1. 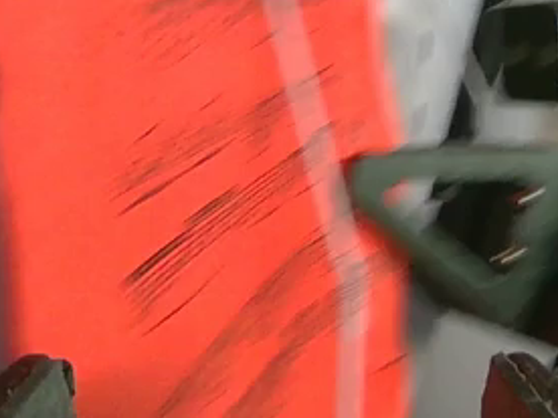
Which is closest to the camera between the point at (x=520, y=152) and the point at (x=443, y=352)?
the point at (x=520, y=152)
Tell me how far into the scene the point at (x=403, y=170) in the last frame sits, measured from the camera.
about 25.3 cm
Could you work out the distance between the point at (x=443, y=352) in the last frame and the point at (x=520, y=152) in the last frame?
about 84.3 cm
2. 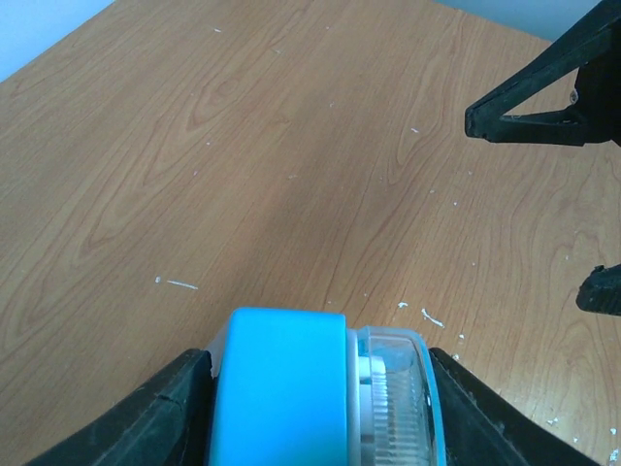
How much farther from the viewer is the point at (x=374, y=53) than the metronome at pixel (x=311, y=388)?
about 36.8 cm
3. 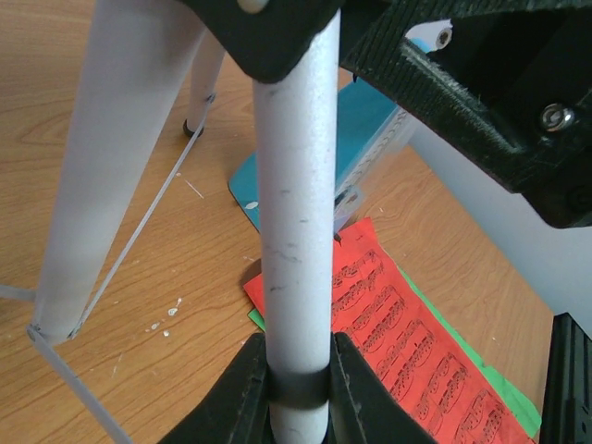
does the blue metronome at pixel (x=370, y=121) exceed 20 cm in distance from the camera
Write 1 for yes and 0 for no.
1
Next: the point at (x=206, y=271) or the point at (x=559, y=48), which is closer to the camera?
the point at (x=559, y=48)
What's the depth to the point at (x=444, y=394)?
about 35.4 cm
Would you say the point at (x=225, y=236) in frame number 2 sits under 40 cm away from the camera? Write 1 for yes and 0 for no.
1
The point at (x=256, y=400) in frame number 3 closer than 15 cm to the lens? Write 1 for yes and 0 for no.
1
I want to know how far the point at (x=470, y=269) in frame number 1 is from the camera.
about 25.7 cm
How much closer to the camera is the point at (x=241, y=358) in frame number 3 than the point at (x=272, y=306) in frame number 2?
20.7 cm
